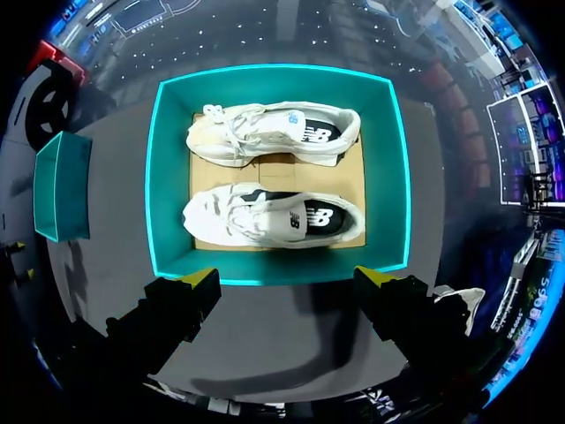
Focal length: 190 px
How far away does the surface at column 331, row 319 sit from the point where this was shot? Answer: ~36.8cm.
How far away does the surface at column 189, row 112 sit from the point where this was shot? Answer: ~31.2cm.
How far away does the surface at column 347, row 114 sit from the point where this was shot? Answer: ~27.2cm.
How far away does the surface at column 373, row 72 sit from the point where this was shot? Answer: ~36.6cm.
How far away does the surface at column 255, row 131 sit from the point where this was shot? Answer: ~26.2cm.
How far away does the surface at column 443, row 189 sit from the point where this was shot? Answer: ~38.5cm.
